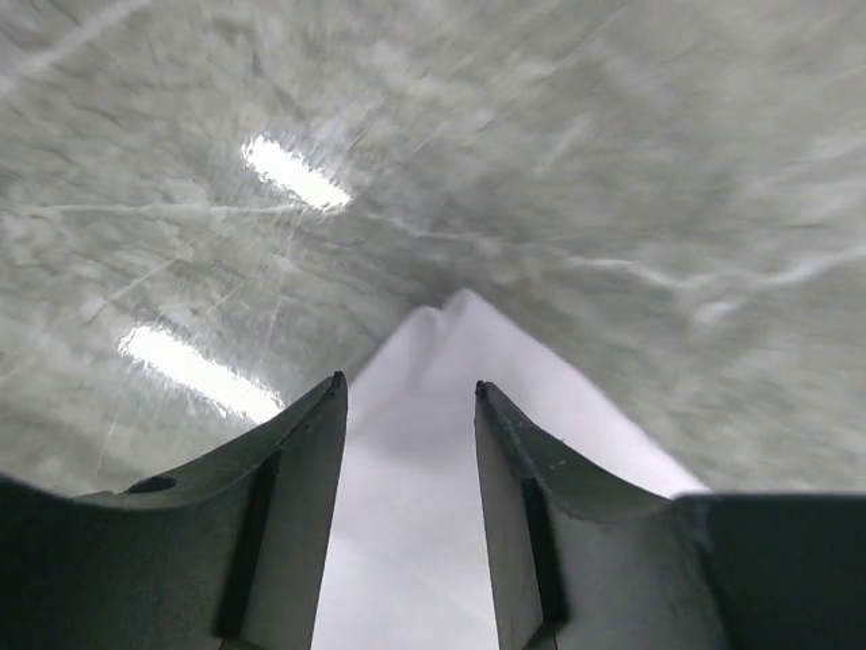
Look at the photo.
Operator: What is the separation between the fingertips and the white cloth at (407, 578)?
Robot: About 117 millimetres.
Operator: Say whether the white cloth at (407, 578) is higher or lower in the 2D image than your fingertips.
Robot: Lower.
